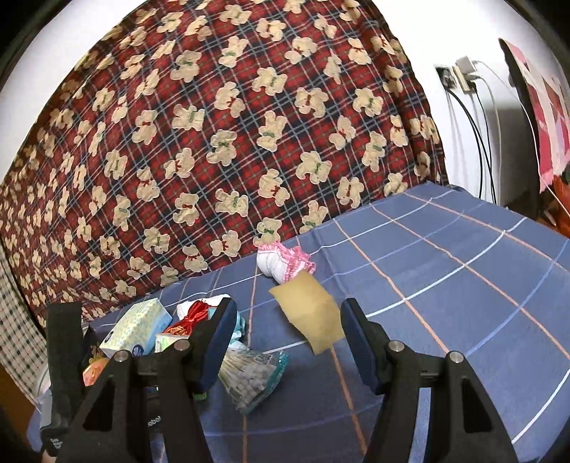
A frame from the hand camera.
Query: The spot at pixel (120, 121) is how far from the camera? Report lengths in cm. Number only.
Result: 32.1
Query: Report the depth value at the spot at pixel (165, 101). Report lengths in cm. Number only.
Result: 32.6
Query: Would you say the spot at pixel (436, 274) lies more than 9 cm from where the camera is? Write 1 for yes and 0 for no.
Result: 1
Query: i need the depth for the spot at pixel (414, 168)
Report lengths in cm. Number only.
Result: 45.0
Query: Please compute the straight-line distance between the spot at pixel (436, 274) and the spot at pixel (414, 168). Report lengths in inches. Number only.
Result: 14.1
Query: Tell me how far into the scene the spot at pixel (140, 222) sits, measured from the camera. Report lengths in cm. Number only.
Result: 41.9
